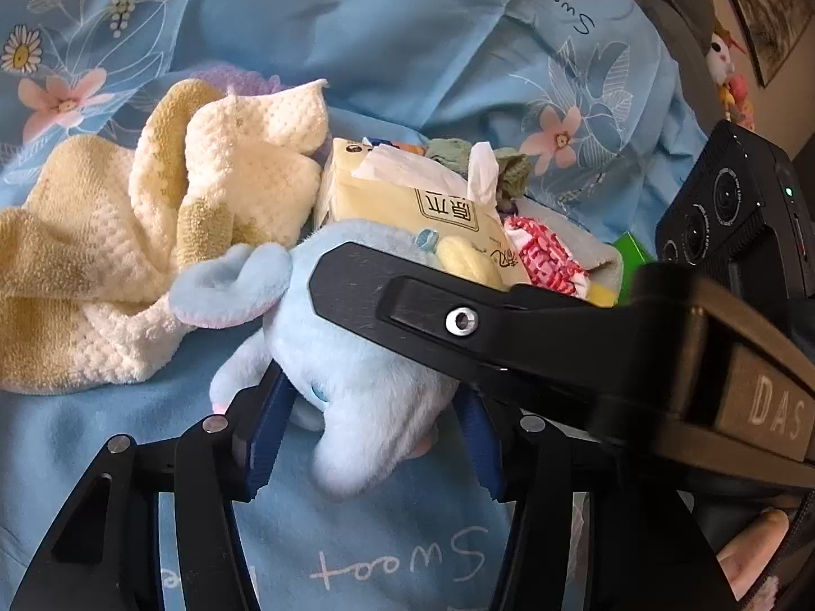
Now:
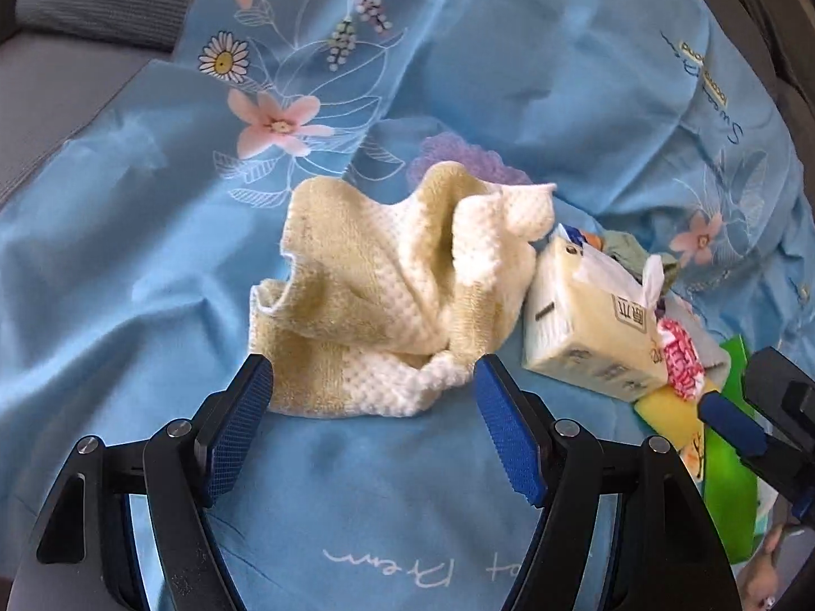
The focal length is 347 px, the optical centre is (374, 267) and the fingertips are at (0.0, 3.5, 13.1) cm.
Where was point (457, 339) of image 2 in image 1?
[179, 273]
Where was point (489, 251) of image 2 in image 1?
[216, 161]
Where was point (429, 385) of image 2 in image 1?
[141, 333]
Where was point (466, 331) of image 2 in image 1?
[187, 260]
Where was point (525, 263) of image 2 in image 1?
[298, 177]
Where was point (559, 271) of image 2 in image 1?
[334, 173]
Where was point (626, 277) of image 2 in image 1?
[443, 172]
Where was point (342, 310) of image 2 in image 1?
[31, 255]
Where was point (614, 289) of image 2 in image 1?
[419, 183]
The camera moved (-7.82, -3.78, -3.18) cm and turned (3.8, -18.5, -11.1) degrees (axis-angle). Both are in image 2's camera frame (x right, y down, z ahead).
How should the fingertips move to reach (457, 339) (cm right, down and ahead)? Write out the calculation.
In image 1: (179, 273)
Lens distortion: too large to triangulate
Estimated depth ≈ 17.6 cm
Right of the camera ≈ 4.4 cm
Down from the camera ≈ 3.8 cm
From the fingertips = (right, down, depth) − fingertips = (4.4, 3.8, 17.6) − (0.0, 3.5, 13.1) = (4.4, 0.3, 4.5) cm
Between the fingers? no
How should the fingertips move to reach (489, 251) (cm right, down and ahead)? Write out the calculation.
In image 1: (216, 161)
Lens distortion: too large to triangulate
Estimated depth ≈ 18.7 cm
Right of the camera ≈ 6.5 cm
Down from the camera ≈ -0.9 cm
From the fingertips = (right, down, depth) − fingertips = (6.5, -0.9, 18.7) − (0.0, 3.5, 13.1) = (6.5, -4.4, 5.6) cm
Between the fingers? no
